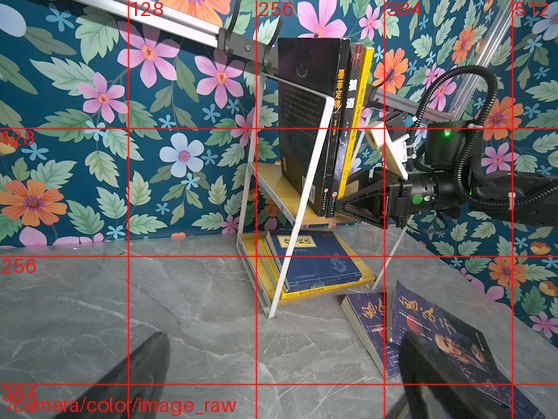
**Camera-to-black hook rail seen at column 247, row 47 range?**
approx. 42.1 cm

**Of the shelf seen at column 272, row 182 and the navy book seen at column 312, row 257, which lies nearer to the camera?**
the shelf

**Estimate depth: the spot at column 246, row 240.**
approx. 54.9 cm

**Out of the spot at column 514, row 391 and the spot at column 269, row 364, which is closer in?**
the spot at column 269, row 364

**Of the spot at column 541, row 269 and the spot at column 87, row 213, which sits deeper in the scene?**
the spot at column 541, row 269

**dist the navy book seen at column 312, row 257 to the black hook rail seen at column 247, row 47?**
approx. 39.2 cm

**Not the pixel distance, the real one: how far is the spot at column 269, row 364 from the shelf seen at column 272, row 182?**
approx. 27.7 cm

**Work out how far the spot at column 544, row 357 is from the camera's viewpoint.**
approx. 52.6 cm

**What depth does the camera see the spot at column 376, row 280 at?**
approx. 55.4 cm

